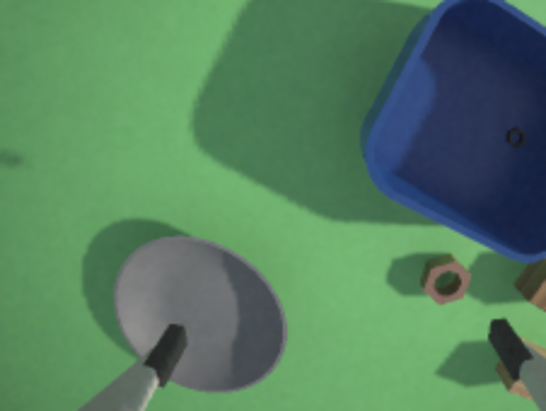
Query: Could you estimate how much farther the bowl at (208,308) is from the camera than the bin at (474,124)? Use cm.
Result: 6.7 cm
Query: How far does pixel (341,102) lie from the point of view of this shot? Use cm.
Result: 29.0 cm
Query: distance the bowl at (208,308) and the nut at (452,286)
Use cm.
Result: 19.1 cm
